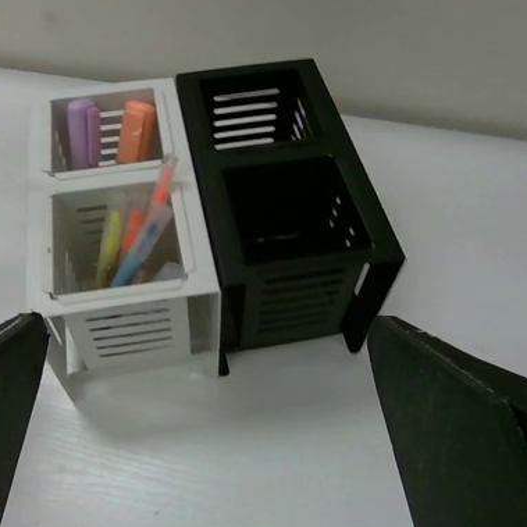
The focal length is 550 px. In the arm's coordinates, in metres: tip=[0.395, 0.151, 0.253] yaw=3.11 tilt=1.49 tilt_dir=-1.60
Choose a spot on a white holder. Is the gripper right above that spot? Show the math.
White holder: pixel (125, 330)
Spot straight below the gripper: (215, 514)
Error right in the picture ≈ -0.055 m
Error up in the picture ≈ 0.091 m
Picture right, in the arm's axes = (cos(yaw), sin(yaw)) = (cos(3.11), sin(3.11)) = (-1.000, 0.032)
Picture up, in the arm's axes = (-sin(yaw), cos(yaw)) = (-0.032, -1.000)
Move = error right × picture right + error up × picture up = -0.055 × (-1.000, 0.032) + 0.091 × (-0.032, -1.000) = (0.052, -0.093) m
Goal = tip + move = (0.395, 0.151) + (0.052, -0.093) = (0.447, 0.058) m
Distance to move = √(0.052² + (-0.093)²) = 0.107 m
Lined up (within 0.02 m)? 0.107 ≥ 0.02, so no
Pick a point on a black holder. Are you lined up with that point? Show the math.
Black holder: pixel (299, 302)
Spot straight below the gripper: (215, 514)
Error right in the picture ≈ 0.055 m
Error up in the picture ≈ 0.108 m
Picture right, in the arm's axes = (cos(yaw), sin(yaw)) = (cos(3.11), sin(3.11)) = (-1.000, 0.032)
Picture up, in the arm's axes = (-sin(yaw), cos(yaw)) = (-0.032, -1.000)
Move = error right × picture right + error up × picture up = 0.055 × (-1.000, 0.032) + 0.108 × (-0.032, -1.000) = (-0.058, -0.106) m
Goal = tip + move = (0.395, 0.151) + (-0.058, -0.106) = (0.337, 0.045) m
Distance to move = √((-0.058)² + (-0.106)²) = 0.121 m
Lined up (within 0.02 m)? 0.121 ≥ 0.02, so no
